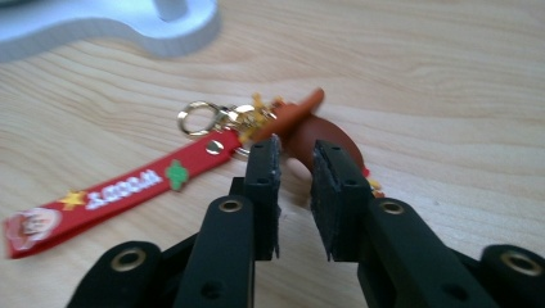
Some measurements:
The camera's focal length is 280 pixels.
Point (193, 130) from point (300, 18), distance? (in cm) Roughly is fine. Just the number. 11
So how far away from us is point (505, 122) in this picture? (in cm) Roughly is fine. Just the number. 14
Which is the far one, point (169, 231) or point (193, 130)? point (193, 130)
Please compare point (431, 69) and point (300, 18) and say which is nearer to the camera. point (431, 69)
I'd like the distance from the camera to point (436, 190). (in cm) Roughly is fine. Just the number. 13
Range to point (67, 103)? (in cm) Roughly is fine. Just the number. 17
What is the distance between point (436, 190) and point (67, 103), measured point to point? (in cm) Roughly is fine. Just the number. 21
